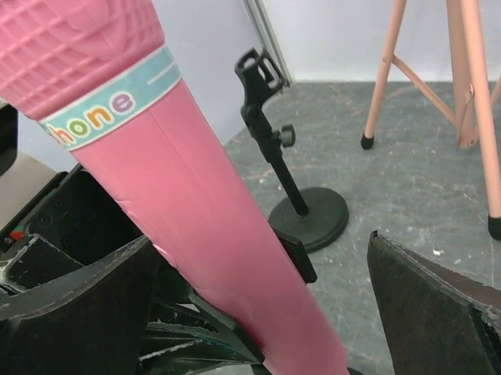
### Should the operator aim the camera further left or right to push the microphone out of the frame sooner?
Right

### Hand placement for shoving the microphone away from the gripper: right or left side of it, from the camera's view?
Right

